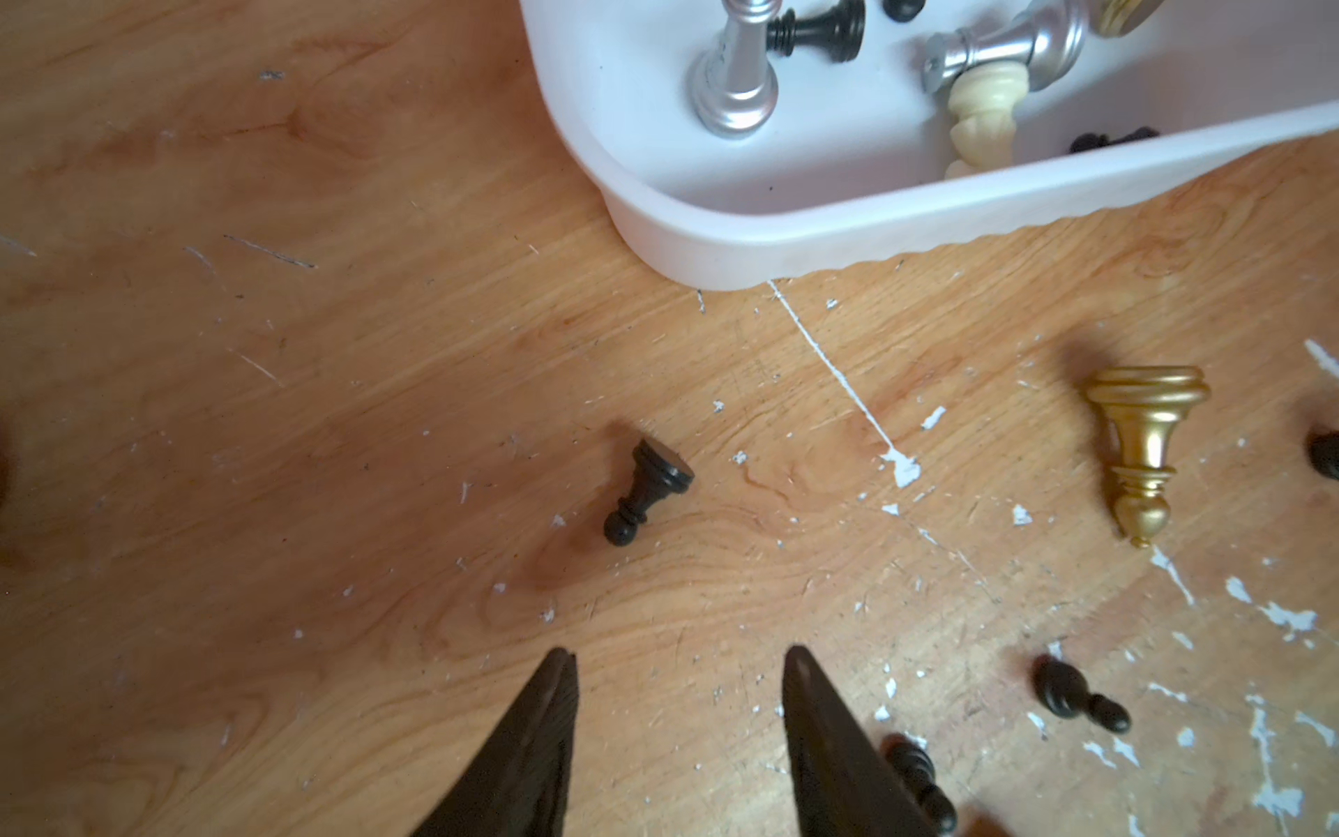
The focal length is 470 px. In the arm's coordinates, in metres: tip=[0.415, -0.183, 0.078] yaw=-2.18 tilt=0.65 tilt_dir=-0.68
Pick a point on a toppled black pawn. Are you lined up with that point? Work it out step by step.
Toppled black pawn: pixel (648, 493)
Going straight down, the gripper lands at: (668, 603)
Gap right in the picture: about -0.007 m
Gap up in the picture: about 0.033 m
Picture right, in the arm's axes = (cos(yaw), sin(yaw)) = (cos(-2.18), sin(-2.18)) = (-0.572, -0.820)
Picture up, in the arm's axes = (-sin(yaw), cos(yaw)) = (0.820, -0.572)
Move = gap right * picture right + gap up * picture up = -0.007 * (-0.572, -0.820) + 0.033 * (0.820, -0.572) = (0.031, -0.013) m
New position = tip + move = (0.415, -0.183) + (0.031, -0.013) = (0.446, -0.196) m
Distance to move = sqrt(0.031^2 + (-0.013)^2) = 0.034 m
Lined up (within 0.02 m)? 0.034 >= 0.02, so no
